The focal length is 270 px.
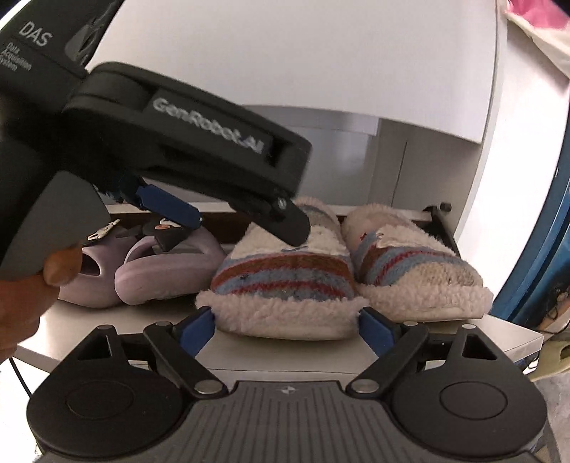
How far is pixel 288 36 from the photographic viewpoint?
14.3cm

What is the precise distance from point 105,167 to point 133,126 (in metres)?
0.05

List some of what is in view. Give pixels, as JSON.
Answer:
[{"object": "pale shelf", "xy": [89, 320]}]

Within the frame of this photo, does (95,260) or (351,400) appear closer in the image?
(351,400)

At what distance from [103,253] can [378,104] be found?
26.6 centimetres

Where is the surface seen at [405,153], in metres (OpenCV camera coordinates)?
(0.181, -0.149, 0.368)

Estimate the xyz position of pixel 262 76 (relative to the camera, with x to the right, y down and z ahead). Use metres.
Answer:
(-0.019, -0.123, 0.160)

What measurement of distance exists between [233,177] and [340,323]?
0.10 m

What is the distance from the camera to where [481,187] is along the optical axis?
227 millimetres

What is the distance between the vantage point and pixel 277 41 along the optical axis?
14.6 cm

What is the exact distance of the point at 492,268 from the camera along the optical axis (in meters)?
0.35

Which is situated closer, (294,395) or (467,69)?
(294,395)

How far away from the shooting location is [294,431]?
0.145 ft

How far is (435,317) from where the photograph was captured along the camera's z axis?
146 millimetres

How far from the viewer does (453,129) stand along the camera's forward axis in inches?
7.36

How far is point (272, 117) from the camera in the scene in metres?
0.33

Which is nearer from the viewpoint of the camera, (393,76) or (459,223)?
(393,76)

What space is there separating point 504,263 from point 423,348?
1.373 feet
